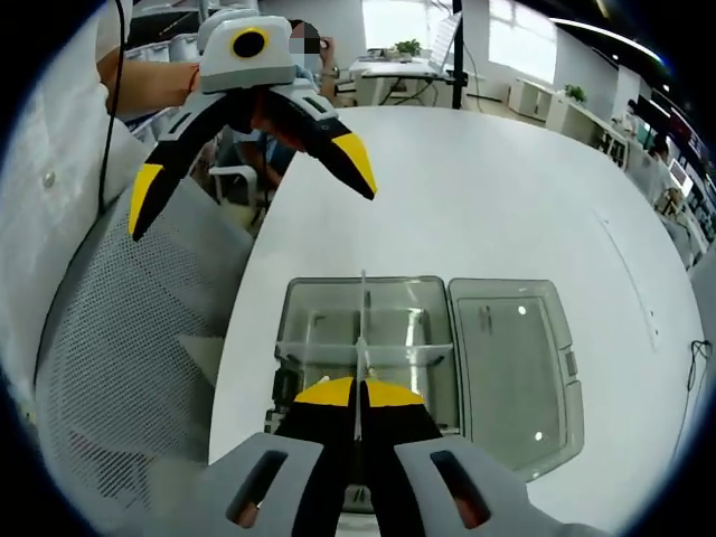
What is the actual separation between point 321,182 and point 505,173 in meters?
0.31

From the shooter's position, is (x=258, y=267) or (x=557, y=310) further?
(x=258, y=267)

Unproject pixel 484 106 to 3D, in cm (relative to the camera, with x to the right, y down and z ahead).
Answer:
(213.8, -282.8, 284.2)

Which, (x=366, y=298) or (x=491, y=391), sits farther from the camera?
(x=366, y=298)

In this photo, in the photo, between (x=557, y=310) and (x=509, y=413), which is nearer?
(x=509, y=413)

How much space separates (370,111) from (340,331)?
1.945 ft

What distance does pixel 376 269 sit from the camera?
23.0cm

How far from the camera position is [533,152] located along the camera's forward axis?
14.93 inches

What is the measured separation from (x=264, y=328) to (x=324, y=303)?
0.06 metres

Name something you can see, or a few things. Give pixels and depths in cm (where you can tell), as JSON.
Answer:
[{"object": "open box", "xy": [369, 283], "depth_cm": 17.0}, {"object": "clear divider", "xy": [360, 324]}]

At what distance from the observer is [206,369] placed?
0.19 m

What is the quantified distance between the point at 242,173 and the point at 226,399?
784mm

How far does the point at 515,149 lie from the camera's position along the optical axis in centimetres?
38.3

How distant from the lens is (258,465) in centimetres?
4.4

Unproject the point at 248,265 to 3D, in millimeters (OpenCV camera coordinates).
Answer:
(-124, -9, 248)

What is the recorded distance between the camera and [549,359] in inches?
5.39

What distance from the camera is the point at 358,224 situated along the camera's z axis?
0.27 m

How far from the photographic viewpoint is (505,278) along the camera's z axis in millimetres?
210
